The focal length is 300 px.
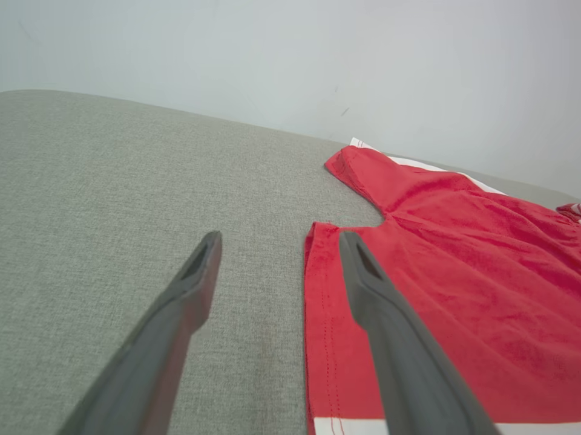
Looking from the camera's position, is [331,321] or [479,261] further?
[479,261]

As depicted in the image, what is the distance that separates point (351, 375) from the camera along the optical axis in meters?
0.17

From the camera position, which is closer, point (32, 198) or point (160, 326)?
point (160, 326)

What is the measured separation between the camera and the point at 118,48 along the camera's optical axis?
1.533ft

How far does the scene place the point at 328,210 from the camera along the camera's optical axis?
0.27 m

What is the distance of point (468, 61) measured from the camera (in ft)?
1.81

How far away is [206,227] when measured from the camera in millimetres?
217

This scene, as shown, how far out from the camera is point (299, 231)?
0.24m

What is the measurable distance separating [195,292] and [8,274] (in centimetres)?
15.7

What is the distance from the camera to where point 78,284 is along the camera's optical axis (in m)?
0.16

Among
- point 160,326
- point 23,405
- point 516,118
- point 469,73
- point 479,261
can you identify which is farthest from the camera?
point 516,118

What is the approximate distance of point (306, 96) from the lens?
0.56 m

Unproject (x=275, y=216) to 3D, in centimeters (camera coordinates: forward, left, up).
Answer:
(24.6, 1.4, 0.1)

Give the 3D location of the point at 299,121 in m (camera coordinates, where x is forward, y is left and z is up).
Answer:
(0.589, -0.017, 0.195)

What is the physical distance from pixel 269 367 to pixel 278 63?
50.5cm

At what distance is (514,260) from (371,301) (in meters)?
0.27

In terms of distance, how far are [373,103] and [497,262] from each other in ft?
1.36

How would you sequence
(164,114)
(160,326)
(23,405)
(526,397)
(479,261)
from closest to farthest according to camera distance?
(160,326)
(23,405)
(526,397)
(479,261)
(164,114)

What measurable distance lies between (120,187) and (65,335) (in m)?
0.12

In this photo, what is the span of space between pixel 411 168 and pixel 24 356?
39.4cm

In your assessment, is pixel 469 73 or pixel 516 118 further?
pixel 516 118

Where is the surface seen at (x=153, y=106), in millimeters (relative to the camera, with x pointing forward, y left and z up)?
(385, 188, 152)

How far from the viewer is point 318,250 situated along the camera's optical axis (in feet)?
0.71
